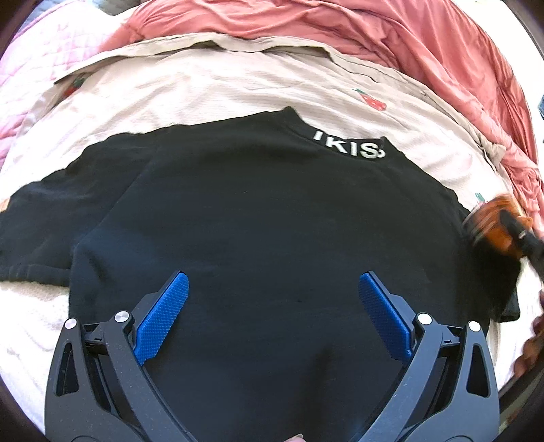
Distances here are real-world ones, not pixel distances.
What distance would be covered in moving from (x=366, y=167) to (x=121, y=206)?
0.23m

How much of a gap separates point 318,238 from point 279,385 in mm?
104

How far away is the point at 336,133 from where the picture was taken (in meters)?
0.22

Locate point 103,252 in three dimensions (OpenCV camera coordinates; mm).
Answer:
(-117, 25, 110)

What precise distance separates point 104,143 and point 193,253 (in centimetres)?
15.6

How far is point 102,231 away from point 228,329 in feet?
0.37

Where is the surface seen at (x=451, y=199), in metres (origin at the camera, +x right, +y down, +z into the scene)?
(0.243, -0.025, 0.204)

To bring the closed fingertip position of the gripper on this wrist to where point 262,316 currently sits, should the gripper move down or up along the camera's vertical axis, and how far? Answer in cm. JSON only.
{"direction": "down", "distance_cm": 2.5}

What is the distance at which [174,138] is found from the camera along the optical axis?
6.81 inches

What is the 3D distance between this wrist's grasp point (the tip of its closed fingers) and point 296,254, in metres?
0.02

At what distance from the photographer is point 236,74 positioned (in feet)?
0.84

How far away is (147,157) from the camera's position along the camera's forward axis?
15.8 centimetres

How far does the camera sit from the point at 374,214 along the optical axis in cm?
16.8

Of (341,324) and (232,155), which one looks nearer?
(341,324)

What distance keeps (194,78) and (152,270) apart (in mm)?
270

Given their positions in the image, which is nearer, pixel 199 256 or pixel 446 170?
pixel 199 256

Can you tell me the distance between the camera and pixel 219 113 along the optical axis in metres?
0.21

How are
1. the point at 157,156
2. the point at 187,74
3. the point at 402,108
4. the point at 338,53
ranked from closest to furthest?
1. the point at 157,156
2. the point at 187,74
3. the point at 402,108
4. the point at 338,53

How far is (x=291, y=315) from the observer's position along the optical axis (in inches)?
4.71

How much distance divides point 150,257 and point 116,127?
0.18 metres

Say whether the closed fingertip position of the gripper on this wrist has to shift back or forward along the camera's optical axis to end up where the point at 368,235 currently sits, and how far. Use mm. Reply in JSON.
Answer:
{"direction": "forward", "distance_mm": 26}

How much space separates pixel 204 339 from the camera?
0.337 feet

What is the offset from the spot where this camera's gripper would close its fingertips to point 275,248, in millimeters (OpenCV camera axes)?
(3, -14, 9)

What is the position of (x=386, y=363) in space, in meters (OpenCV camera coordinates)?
(0.084, 0.106, 0.108)

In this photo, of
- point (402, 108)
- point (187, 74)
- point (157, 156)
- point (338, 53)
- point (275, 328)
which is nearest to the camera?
point (275, 328)

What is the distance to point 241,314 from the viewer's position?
0.12 meters

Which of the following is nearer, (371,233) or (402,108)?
(371,233)
